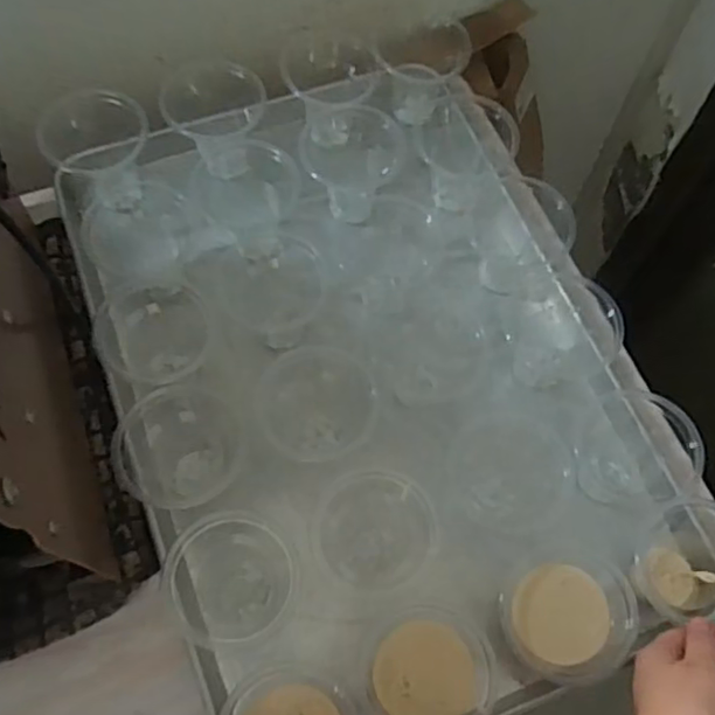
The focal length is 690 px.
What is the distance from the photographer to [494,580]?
538 millimetres

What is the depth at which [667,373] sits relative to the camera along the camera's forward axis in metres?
1.221

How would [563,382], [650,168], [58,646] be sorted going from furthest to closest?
1. [650,168]
2. [563,382]
3. [58,646]

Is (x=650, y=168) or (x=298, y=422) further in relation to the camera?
(x=650, y=168)

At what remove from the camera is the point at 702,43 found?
0.934 m

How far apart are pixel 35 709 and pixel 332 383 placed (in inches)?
13.20

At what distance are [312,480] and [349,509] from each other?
0.038 metres

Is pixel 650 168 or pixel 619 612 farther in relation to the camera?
pixel 650 168

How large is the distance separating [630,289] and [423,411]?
76.6 cm

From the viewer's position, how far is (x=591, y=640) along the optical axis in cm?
45.8

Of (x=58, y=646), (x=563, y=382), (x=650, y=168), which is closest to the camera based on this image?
(x=58, y=646)

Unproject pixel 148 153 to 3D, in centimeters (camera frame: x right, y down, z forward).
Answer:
(-20.6, -20.1, 70.0)

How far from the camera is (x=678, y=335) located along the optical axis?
118.0 cm

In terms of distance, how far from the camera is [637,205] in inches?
44.90

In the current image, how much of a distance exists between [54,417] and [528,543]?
15.75 inches

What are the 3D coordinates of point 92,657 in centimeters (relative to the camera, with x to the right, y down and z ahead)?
(-20.2, 22.9, 51.3)

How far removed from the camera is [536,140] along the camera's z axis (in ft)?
3.050

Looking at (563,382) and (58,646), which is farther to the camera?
(563,382)

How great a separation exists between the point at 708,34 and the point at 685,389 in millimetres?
568

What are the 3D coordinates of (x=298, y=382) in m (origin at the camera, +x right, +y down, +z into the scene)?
(-0.049, 0.022, 0.577)

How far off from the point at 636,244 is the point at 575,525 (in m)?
0.761

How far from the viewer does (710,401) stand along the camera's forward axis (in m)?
1.175

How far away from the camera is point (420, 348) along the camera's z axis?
0.626 metres
